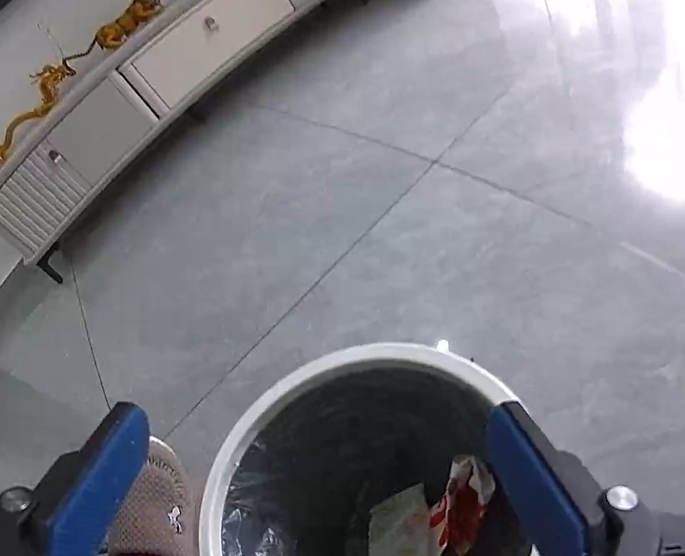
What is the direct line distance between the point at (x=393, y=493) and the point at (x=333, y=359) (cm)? around 18.5 cm
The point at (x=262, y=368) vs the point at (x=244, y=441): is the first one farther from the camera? yes
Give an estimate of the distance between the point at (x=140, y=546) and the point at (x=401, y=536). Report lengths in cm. around 33.3 cm
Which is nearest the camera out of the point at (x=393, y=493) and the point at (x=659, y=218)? the point at (x=393, y=493)
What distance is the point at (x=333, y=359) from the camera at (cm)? around 33.3 cm
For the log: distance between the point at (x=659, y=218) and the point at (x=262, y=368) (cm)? around 65.7 cm
